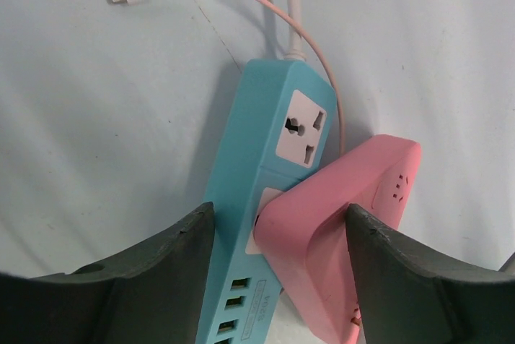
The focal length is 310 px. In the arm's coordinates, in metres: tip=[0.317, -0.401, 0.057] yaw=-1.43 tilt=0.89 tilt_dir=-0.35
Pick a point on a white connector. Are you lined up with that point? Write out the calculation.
White connector: at (304, 121)
Going straight down, the gripper lands at: (281, 213)
Error right in the image ≈ 0.013 m
Error up in the image ≈ 0.045 m
Image right, in the arm's axes = (cos(yaw), sin(yaw)) = (cos(-1.43), sin(-1.43)) = (0.140, -0.990)
Image up, in the arm's axes = (-sin(yaw), cos(yaw)) = (0.990, 0.140)
Move = error right × image right + error up × image up = 0.013 × (0.140, -0.990) + 0.045 × (0.990, 0.140) = (0.046, -0.007) m
Goal = tip + move = (0.317, -0.401) + (0.046, -0.007) = (0.363, -0.408) m
Distance to move = √(0.046² + (-0.007)²) = 0.047 m
Lined up (within 0.02 m)? 0.047 ≥ 0.02, so no
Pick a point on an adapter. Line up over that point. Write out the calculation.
Adapter: at (366, 180)
Going straight down, the gripper lands at: (281, 213)
Error right in the image ≈ 0.045 m
Error up in the image ≈ 0.014 m
Image right, in the arm's axes = (cos(yaw), sin(yaw)) = (cos(-1.43), sin(-1.43)) = (0.140, -0.990)
Image up, in the arm's axes = (-sin(yaw), cos(yaw)) = (0.990, 0.140)
Move = error right × image right + error up × image up = 0.045 × (0.140, -0.990) + 0.014 × (0.990, 0.140) = (0.020, -0.043) m
Goal = tip + move = (0.317, -0.401) + (0.020, -0.043) = (0.337, -0.444) m
Distance to move = √(0.020² + (-0.043)²) = 0.047 m
Lined up to begin with (within 0.02 m)? 0.047 ≥ 0.02, so no
